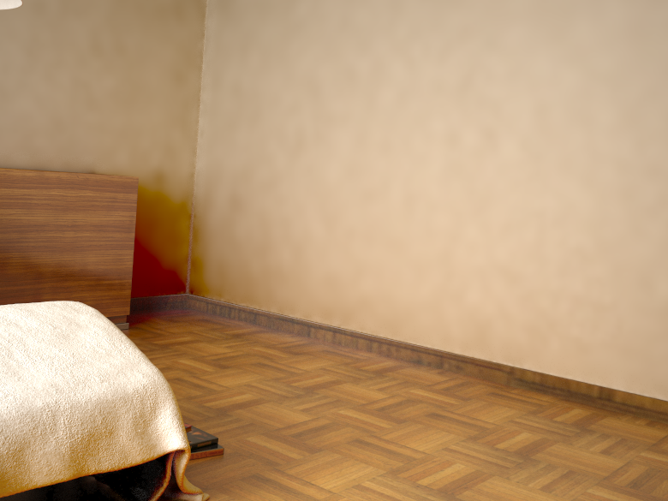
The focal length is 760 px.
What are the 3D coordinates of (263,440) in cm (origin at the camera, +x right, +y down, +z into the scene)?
(-25, 68, 276)

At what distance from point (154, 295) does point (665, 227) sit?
3.25 metres

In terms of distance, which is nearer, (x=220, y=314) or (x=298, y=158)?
(x=298, y=158)

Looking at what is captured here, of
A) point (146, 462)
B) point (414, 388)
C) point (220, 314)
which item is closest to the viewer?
point (146, 462)

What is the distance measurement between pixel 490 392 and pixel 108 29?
10.3 feet

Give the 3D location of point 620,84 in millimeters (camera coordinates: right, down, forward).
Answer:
(1304, -756, 3402)

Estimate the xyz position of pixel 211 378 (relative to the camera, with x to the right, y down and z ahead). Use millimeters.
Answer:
(-564, 586, 3547)

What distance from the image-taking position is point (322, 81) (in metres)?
4.53

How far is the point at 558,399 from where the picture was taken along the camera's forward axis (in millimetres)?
3605

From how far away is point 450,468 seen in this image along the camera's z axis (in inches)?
103

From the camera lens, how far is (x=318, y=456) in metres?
2.64

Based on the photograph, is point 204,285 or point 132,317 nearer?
point 132,317

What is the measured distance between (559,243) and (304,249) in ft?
5.35

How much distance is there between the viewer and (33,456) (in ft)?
5.81

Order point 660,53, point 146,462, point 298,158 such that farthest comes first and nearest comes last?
point 298,158, point 660,53, point 146,462

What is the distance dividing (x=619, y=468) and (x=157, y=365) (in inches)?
83.0

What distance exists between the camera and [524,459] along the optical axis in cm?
276

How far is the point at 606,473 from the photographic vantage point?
8.80 ft

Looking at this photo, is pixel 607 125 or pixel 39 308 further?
pixel 607 125

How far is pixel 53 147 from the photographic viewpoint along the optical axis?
14.6 feet

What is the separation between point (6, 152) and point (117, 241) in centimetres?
79

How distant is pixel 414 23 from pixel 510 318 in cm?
167

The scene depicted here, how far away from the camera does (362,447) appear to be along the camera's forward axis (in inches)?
109
